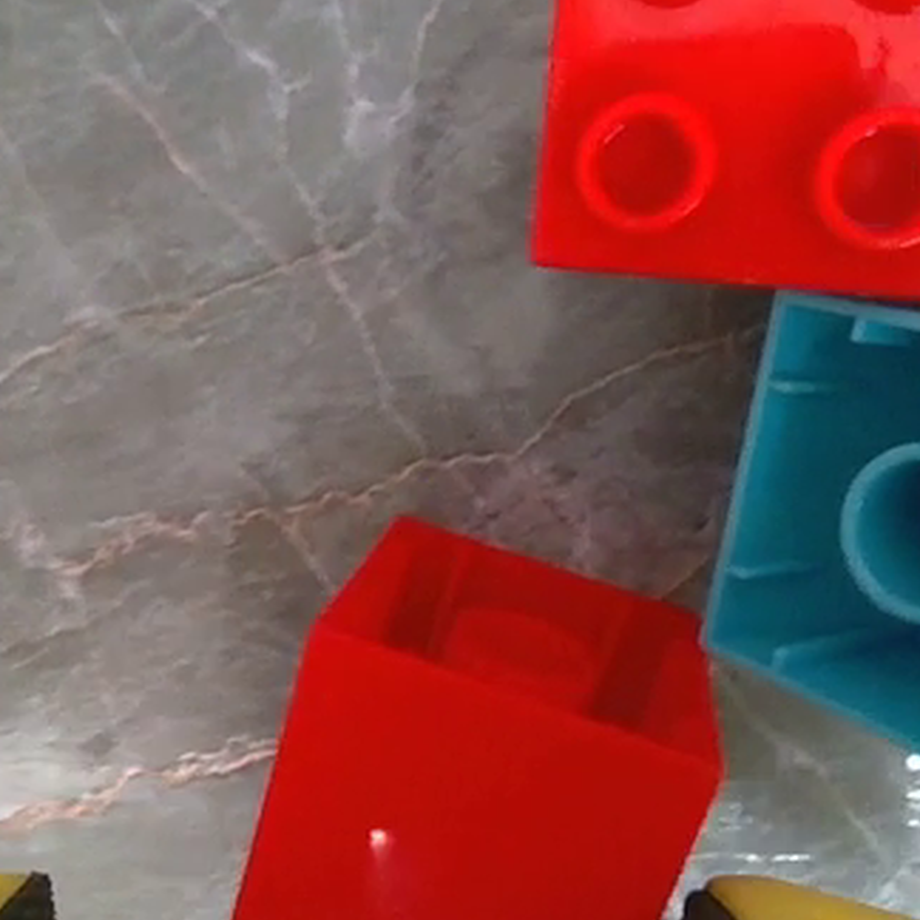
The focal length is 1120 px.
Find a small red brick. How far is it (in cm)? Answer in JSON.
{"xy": [469, 824], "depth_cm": 8.3}
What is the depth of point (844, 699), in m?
0.086
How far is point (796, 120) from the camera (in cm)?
7.7
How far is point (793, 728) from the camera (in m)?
0.108
